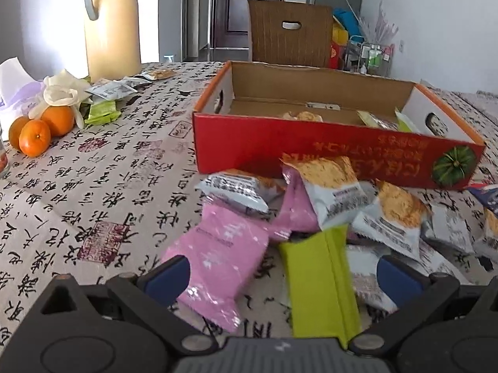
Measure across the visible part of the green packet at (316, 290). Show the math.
Physical size ≈ 4.0 cm
Edges: (289, 294), (352, 285)
Size in pixels = √((352 - 289)² + (294 - 285)²) = 64 px
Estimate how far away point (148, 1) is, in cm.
211.9
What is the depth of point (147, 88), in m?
0.529
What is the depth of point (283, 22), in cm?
113.6
